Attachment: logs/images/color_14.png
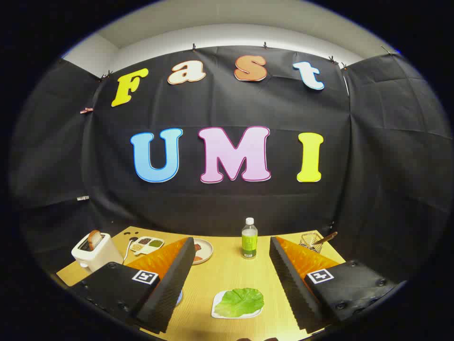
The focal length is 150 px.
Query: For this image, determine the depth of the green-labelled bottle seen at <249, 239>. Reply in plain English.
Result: Depth: 0.502 meters.
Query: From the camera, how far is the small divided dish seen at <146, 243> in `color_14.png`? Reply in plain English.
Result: It's 0.610 meters away.
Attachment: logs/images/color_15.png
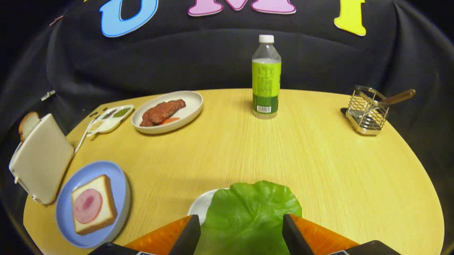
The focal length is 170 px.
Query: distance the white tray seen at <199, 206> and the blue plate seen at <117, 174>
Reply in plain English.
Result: approx 0.168 meters
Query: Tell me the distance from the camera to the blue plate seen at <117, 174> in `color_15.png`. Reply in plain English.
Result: I'd say 0.244 meters.
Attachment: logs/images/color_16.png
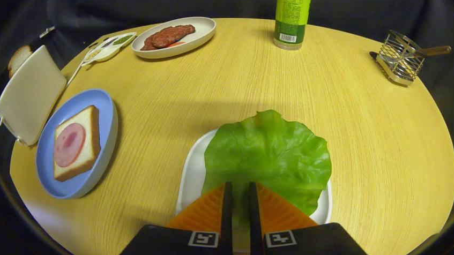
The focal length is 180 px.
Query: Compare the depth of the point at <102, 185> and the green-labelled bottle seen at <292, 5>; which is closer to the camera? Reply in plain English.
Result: The point at <102, 185> is closer.
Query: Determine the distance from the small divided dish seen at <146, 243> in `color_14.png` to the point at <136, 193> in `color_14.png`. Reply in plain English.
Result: I'd say 0.361 meters.
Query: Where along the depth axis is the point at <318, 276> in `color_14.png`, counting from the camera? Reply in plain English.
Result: Somewhere near 0.053 meters.
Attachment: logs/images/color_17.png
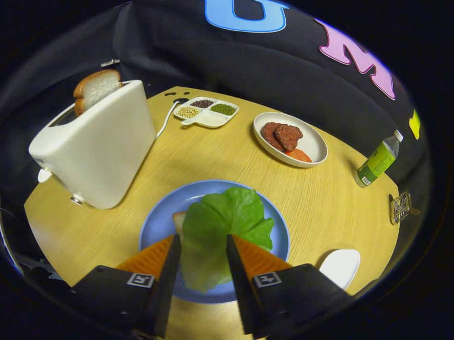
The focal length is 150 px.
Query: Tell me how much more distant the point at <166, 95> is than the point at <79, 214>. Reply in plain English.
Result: About 0.322 meters further away.
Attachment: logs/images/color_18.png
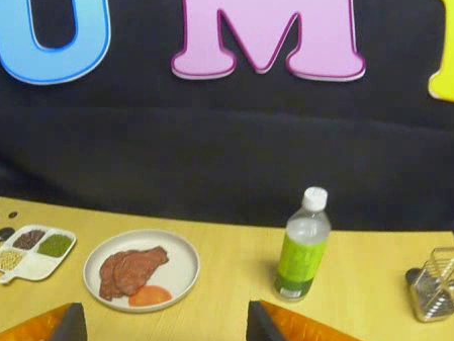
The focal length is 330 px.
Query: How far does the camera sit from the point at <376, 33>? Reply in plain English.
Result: 0.516 meters from the camera.
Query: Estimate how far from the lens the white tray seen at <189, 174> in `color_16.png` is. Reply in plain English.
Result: 0.167 meters or so.
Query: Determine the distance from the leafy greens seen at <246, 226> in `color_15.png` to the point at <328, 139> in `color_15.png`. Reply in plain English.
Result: Straight line: 0.254 meters.
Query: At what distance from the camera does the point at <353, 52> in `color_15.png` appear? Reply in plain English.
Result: Approximately 0.458 meters.
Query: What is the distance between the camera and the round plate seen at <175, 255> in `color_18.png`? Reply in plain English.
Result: Approximately 0.572 meters.
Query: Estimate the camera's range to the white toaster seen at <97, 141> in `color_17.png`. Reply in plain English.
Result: About 0.137 meters.
